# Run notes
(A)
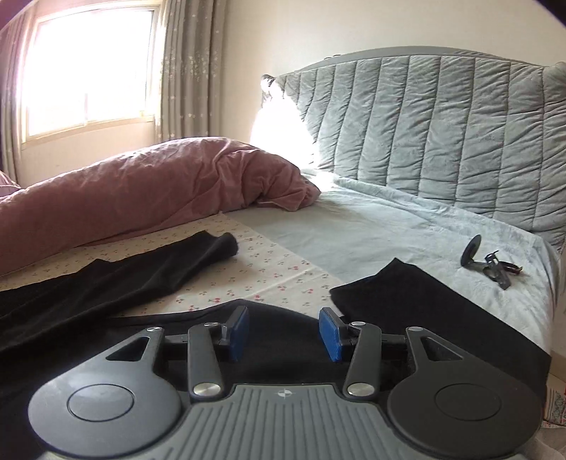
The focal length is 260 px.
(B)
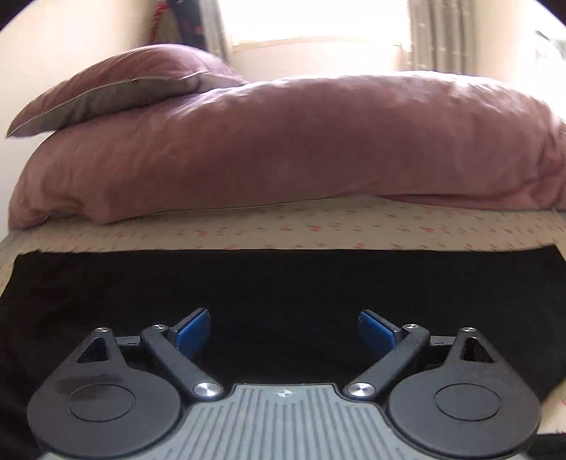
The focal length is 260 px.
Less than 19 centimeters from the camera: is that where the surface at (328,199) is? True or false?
false
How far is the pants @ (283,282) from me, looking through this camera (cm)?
24.2
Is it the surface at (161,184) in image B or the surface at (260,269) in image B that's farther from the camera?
surface at (161,184) in image B
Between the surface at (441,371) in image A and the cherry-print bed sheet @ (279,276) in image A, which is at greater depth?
cherry-print bed sheet @ (279,276) in image A
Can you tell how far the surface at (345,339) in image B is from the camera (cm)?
18.5
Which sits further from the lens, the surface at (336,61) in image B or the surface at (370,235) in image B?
surface at (336,61) in image B
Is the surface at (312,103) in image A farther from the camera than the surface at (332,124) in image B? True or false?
true
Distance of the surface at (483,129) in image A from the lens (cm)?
52.8
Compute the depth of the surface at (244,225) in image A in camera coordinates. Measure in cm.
58.9
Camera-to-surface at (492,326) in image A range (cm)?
24.7
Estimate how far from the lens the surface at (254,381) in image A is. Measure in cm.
20.4
